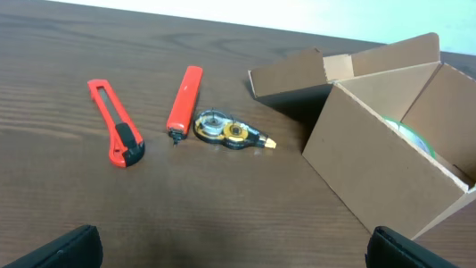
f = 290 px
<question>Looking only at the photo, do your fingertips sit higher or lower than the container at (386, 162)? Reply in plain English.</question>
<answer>In the photo, the fingertips appear lower than the container at (386, 162).</answer>
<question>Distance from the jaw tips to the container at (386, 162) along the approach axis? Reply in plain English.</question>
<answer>For the fingertips to be even with the container at (386, 162), the arm must advance 13.6 centimetres.</answer>
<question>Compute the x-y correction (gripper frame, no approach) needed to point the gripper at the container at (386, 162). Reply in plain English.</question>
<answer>The alignment correction needed for the container at (386, 162) in the gripper frame is 12.8 centimetres to the right and 4.9 centimetres down.</answer>
